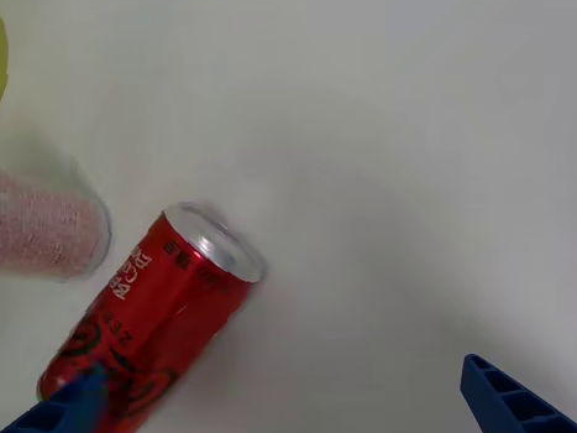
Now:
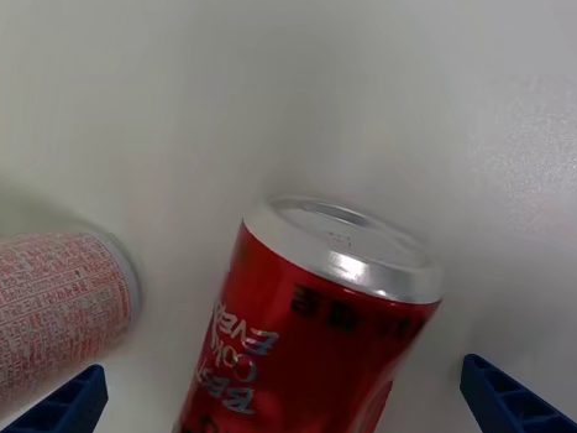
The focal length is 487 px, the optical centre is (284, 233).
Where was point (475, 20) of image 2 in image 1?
[333, 156]
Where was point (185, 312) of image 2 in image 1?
hidden
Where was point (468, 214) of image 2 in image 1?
[298, 259]
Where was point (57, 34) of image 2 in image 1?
[128, 87]
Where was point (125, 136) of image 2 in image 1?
[139, 155]
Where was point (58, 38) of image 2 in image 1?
[128, 90]
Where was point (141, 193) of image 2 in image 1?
[134, 190]
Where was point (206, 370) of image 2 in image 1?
[114, 276]
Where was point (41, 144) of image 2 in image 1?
[92, 143]
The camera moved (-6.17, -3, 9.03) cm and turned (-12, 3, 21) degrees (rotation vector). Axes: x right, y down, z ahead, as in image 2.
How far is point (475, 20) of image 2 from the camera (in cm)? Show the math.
Match in image 1: (333, 156)
Lens distortion: small
Without the rotation = (333, 156) rotated by (12, -3, -21) degrees = (258, 40)
Shift in x = 258 - 475 = -217 px
Pixels from centre = 258 - 284 = -26 px
Depth = (focal length * move right - pixels from centre * move ahead) / shift = (487 * (-6.17) - (-26) * 9.03) / (-217) = (-3004.79 - (-234.78)) / (-217) = -2770.01 / (-217) = 12.8 cm
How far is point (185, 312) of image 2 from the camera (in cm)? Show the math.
Match in image 1: hidden, so can't triangulate
Depth: about 17.3 cm
